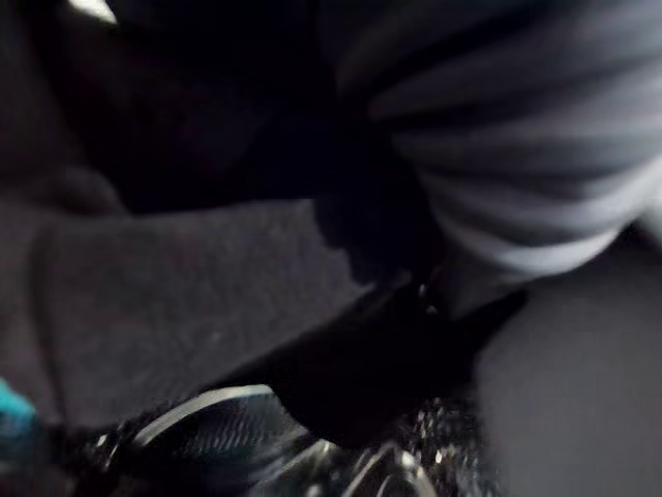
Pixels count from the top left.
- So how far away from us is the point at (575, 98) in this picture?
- 5.9 cm
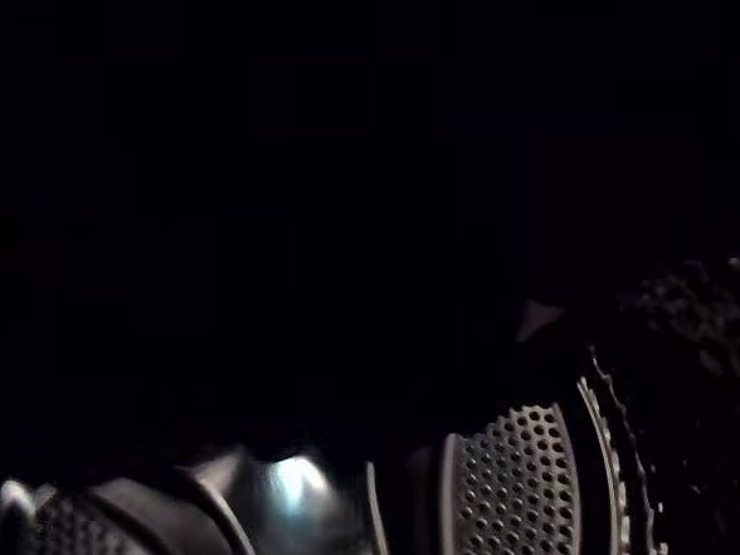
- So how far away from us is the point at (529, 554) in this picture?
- 34.2 cm
